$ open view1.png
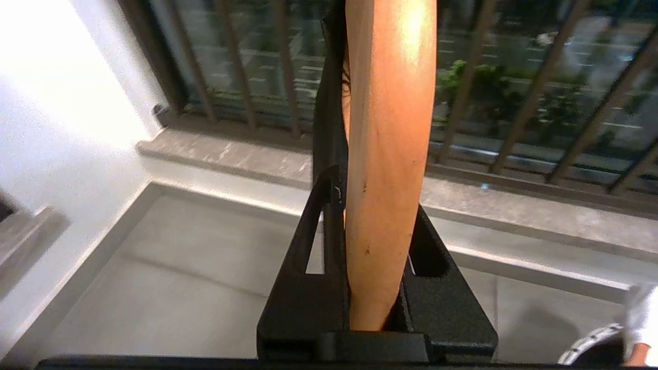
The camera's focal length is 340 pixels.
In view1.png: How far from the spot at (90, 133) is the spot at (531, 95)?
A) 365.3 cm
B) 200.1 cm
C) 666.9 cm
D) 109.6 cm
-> D
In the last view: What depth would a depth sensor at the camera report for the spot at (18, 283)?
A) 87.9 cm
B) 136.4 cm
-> A
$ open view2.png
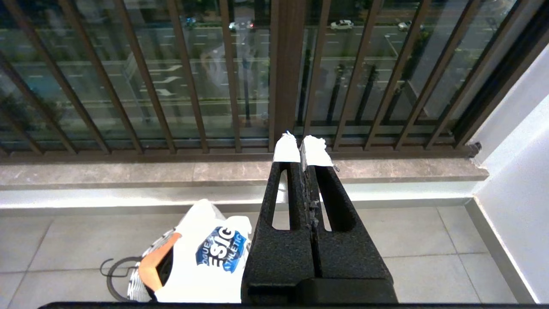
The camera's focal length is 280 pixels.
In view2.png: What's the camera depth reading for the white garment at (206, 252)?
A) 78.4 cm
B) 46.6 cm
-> A
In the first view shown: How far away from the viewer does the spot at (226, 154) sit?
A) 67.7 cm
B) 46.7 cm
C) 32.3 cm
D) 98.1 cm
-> D
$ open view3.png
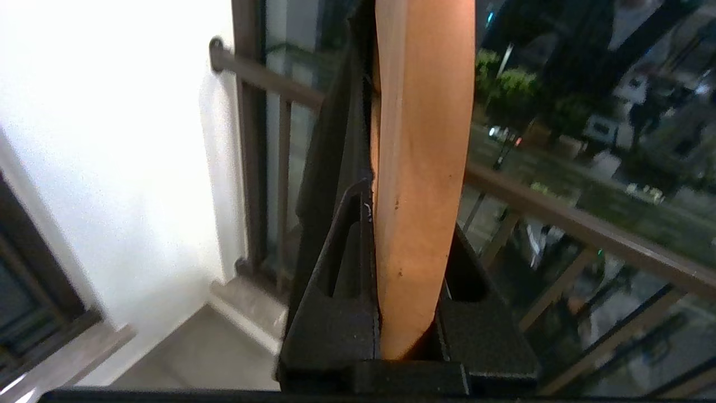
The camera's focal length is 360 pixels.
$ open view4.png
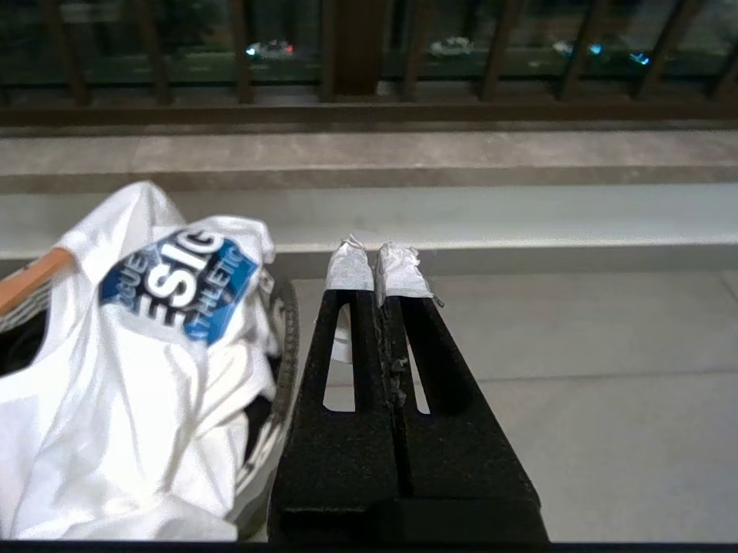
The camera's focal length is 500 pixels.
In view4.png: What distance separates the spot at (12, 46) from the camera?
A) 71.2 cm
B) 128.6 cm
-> A
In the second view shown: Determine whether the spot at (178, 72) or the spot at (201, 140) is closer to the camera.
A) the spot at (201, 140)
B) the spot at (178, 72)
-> B
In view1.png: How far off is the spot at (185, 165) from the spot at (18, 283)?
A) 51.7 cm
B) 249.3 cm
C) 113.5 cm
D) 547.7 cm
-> A
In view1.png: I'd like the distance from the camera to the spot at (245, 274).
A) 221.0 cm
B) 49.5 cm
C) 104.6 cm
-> C
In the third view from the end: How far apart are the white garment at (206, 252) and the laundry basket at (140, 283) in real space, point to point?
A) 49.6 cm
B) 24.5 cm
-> B
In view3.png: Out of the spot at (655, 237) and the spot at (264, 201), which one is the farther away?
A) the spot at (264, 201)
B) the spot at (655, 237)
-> A
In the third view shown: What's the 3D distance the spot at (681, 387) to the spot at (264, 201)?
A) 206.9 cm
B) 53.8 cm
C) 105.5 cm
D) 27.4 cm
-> C
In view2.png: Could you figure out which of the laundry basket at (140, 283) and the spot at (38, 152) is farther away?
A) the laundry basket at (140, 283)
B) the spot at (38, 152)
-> B
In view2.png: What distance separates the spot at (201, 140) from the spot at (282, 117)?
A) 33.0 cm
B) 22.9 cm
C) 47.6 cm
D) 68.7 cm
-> A
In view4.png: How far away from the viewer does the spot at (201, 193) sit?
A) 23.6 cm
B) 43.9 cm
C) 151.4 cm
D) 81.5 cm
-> D
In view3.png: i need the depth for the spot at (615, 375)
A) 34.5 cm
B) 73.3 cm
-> B
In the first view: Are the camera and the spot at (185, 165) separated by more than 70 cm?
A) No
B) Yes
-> B
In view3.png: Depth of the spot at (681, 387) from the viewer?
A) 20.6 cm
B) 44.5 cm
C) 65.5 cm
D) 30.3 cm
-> C
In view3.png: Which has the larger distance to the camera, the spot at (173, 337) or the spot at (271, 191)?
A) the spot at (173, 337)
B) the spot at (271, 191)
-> A
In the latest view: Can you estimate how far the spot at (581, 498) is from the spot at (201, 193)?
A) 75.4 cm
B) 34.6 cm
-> A
